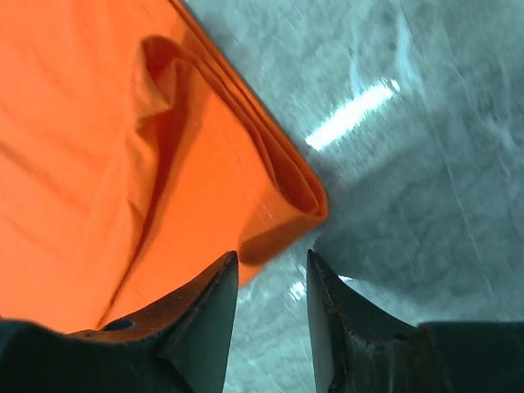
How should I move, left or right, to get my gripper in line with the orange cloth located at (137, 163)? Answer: left
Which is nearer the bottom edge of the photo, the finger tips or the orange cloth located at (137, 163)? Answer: the finger tips
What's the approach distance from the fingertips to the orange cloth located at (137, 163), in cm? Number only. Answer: 3.0
